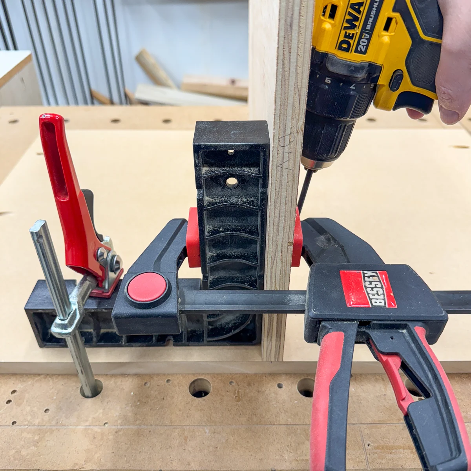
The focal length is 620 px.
1. The toggle clamp at 77,250 and the lumber scrap at 179,96: which of them is farther from the lens?
A. the lumber scrap
B. the toggle clamp
A
2. How far away does the red clamp grip at 71,204 sit from the point where this was shot?
A. 11.0 cm
B. 50.8 cm
C. 23.7 cm
B
3. From where this photo was taken, how far away is the clamp bar at 65,303?
A. 50.3 cm
B. 72.7 cm
A
4. Find the distance between the toggle clamp at 77,250 and the clamp bar at 65,303.
A. 8.1 cm
B. 3.0 cm
C. 5.0 cm
C
5. Find the depth of the surface at 379,126.
A. 165.6 cm
B. 97.9 cm
C. 57.8 cm
B
